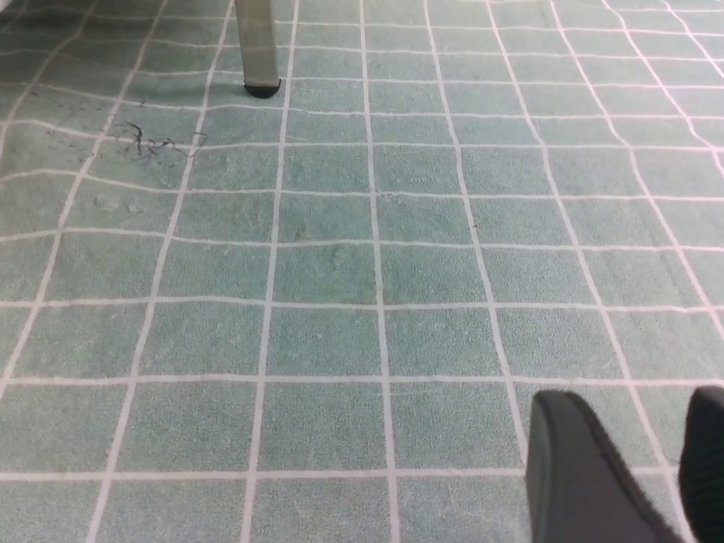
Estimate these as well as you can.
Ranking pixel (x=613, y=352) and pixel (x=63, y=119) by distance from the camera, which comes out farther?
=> pixel (x=63, y=119)
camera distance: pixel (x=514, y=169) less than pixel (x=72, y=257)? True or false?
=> False.
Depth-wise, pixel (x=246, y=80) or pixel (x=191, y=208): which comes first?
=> pixel (x=191, y=208)
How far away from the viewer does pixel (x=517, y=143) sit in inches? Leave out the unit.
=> 15.6
